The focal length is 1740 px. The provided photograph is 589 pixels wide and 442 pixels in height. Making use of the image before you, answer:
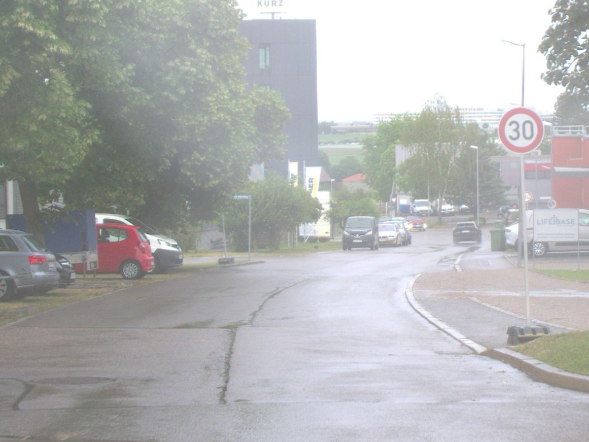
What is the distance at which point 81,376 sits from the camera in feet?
57.6

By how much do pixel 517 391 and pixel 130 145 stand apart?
95.9 ft

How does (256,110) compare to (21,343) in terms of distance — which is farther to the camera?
(256,110)

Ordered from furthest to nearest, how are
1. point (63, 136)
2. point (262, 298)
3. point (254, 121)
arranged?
point (254, 121), point (262, 298), point (63, 136)

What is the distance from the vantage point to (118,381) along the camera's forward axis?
16.9 meters

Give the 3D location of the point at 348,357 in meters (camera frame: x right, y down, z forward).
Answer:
(0.62, 1.55, 19.90)

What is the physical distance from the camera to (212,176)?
52328 millimetres

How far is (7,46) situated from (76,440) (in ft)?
50.9

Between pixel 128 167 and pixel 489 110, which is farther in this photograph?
pixel 128 167

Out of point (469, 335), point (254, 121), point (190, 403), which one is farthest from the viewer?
point (254, 121)

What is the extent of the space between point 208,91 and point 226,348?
20.7m

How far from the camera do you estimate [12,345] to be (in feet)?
74.5

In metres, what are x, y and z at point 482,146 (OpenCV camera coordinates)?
(2.39, -0.94, 22.06)

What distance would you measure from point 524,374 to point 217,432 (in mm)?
6151

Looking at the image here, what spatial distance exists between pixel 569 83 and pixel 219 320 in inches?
438

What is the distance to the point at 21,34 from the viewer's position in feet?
87.6

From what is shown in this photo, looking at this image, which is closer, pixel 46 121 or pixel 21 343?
pixel 21 343

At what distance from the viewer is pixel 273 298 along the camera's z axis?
118 feet

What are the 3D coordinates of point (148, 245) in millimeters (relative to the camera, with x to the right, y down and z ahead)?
(-3987, 674, 47792)

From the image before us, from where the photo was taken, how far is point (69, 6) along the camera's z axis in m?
26.9

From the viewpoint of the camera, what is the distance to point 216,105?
42.6m

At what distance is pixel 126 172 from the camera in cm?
4323

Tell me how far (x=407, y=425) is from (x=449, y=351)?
9.11 m
